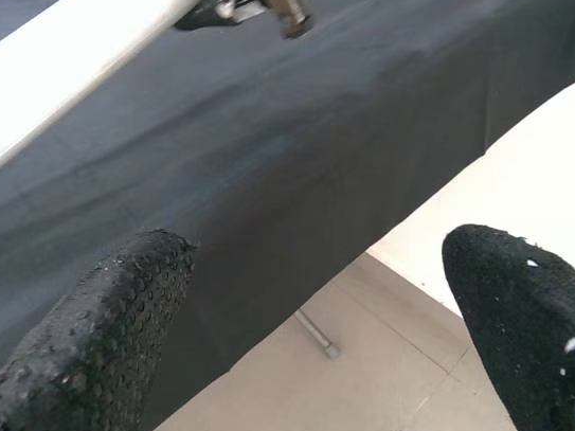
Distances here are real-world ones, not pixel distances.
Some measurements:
Going straight from the spot at (28, 277) to the spot at (193, 9) covers 153 mm.
Relative to the camera, the spot at (28, 277) sits at a depth of 209 mm.
Measured from the camera, the spot at (109, 363) is 63 mm away.
The picture puts the spot at (93, 213) at a depth of 231 mm.
Comparing how far the spot at (347, 381) and the spot at (193, 9) are from the camera, the farther is the spot at (347, 381).
From where the picture was taken, the spot at (182, 221) is about 225 mm away.
